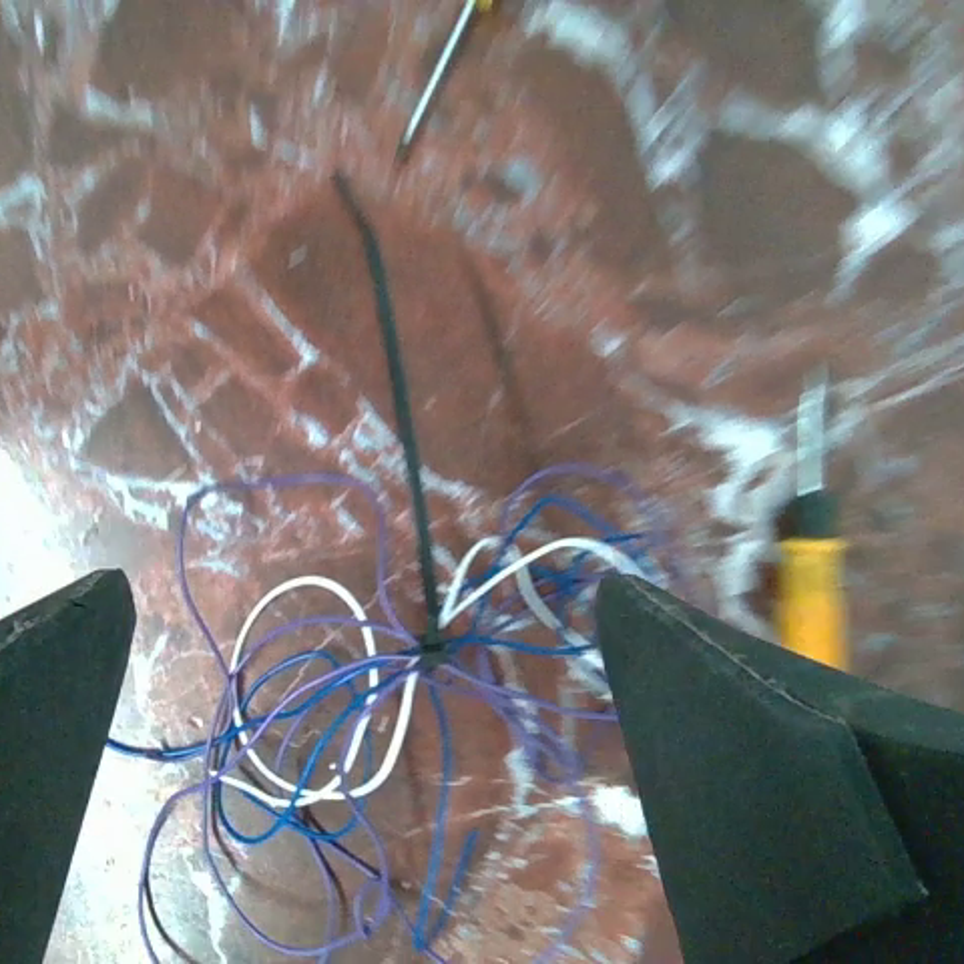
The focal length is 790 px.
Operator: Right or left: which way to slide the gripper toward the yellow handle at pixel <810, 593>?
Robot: Right
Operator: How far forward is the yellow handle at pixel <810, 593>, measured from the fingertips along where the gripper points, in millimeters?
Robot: 60 millimeters
